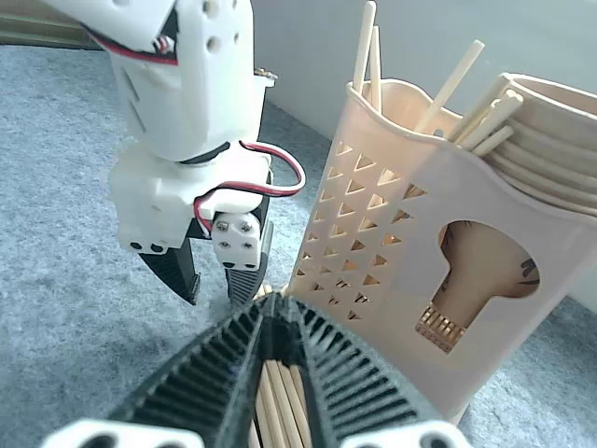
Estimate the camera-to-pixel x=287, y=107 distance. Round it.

It's roughly 65 centimetres from the lens.

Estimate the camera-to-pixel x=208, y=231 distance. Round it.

It's roughly 19 centimetres from the lens.

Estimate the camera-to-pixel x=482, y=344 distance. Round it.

It's roughly 22 centimetres from the lens.

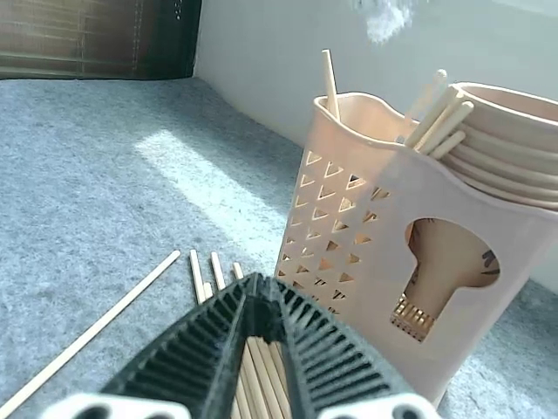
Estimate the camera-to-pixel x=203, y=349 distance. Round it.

It's roughly 9 centimetres from the lens.

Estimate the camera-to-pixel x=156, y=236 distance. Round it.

It's roughly 34 centimetres from the lens.

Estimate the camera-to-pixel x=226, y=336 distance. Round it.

It's roughly 10 centimetres from the lens.

